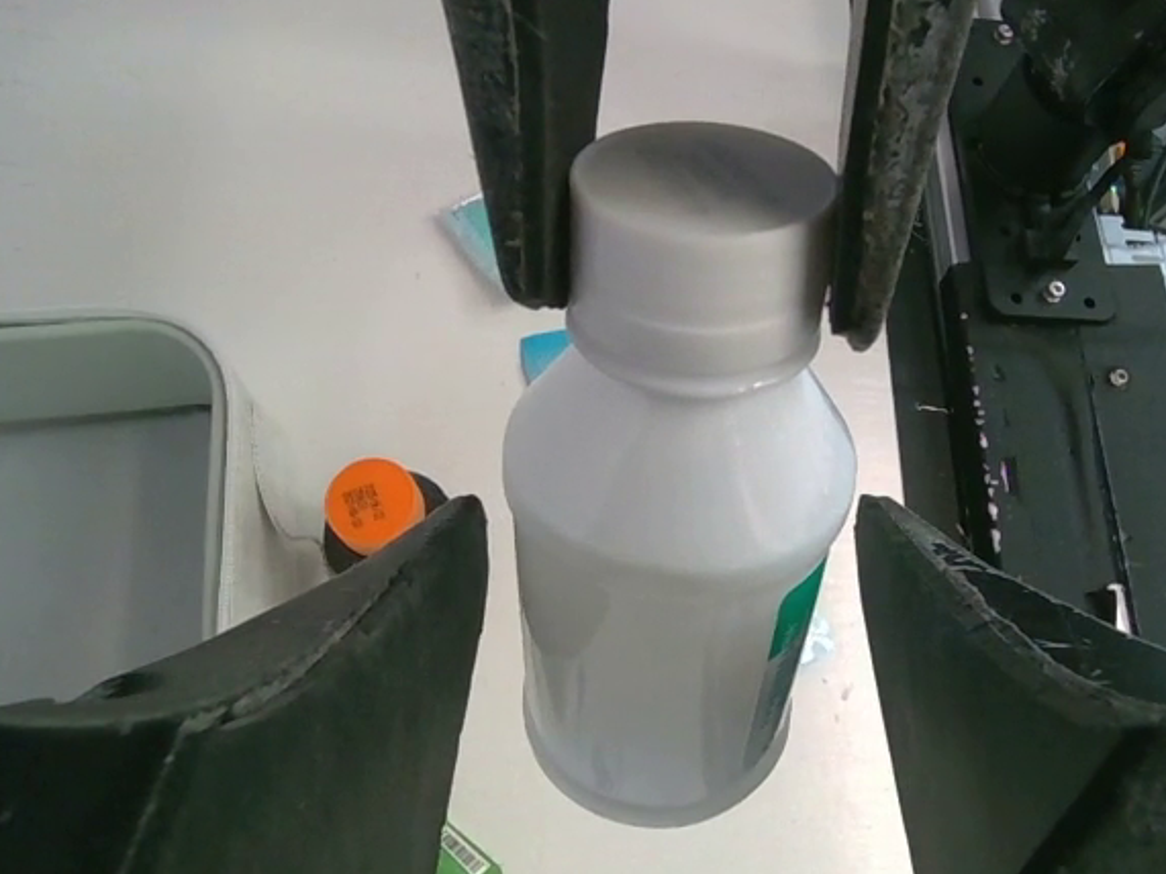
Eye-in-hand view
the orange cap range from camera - 10.8 inches.
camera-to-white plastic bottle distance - 3.8 inches.
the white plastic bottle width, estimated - 1.7 inches.
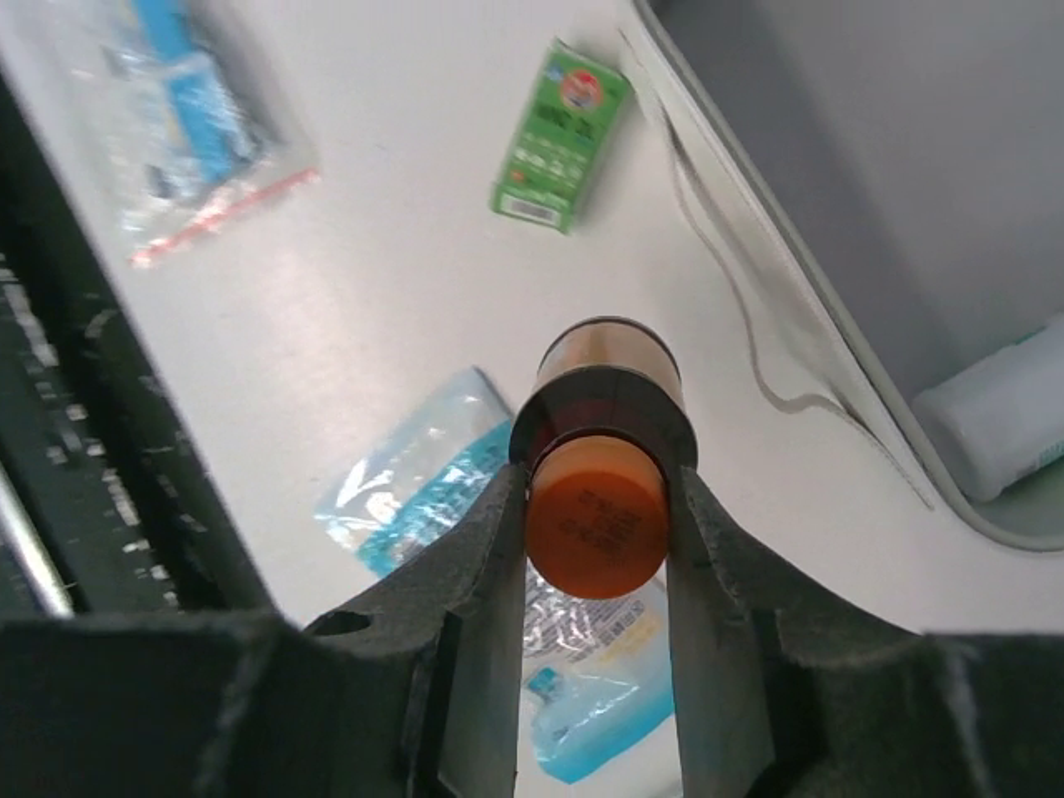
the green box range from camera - 10.8 inches.
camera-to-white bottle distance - 9.8 inches.
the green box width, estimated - 1.3 inches.
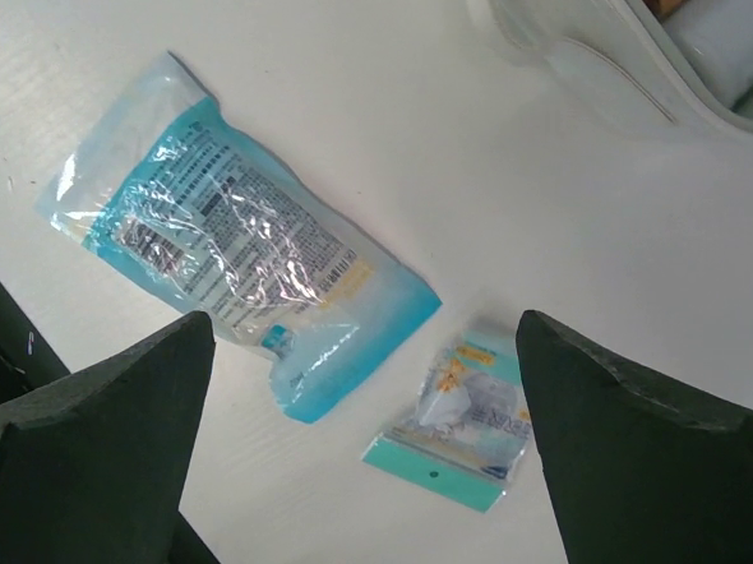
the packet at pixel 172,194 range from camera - 9.5 inches.
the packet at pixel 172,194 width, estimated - 3.3 inches.
